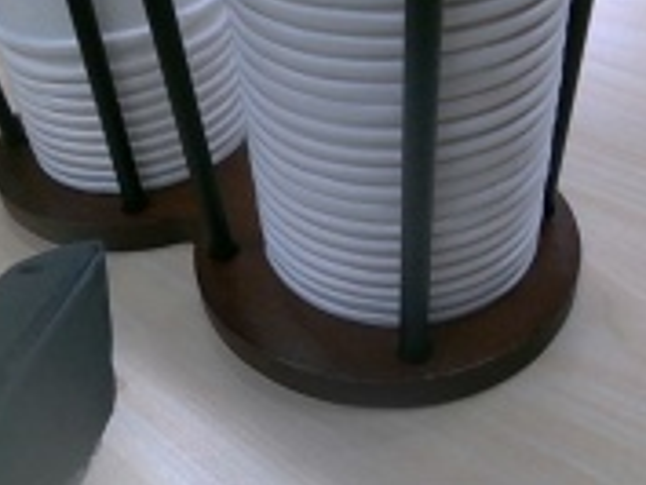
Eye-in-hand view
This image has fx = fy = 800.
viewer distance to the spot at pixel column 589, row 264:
0.22 meters
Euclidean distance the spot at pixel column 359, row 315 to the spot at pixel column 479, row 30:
0.08 meters
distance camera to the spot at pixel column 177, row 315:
0.22 meters
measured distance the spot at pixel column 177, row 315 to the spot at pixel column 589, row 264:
0.12 meters
